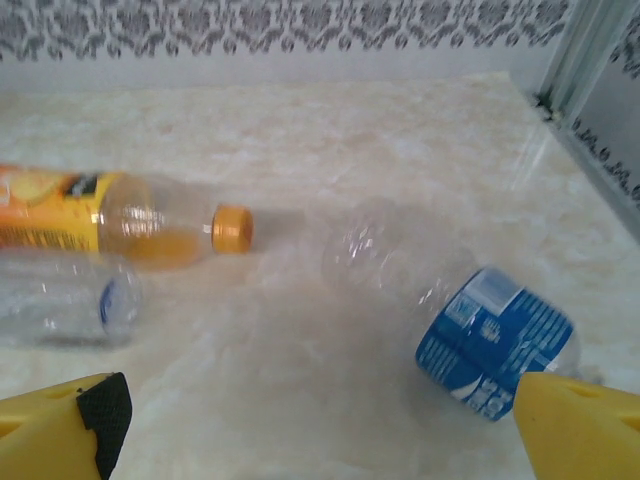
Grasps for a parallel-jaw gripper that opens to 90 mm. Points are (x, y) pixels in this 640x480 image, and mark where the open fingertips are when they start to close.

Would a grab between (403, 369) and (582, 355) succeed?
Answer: Yes

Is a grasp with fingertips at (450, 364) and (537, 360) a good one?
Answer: No

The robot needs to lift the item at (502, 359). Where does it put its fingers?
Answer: [[456, 287], [527, 430]]

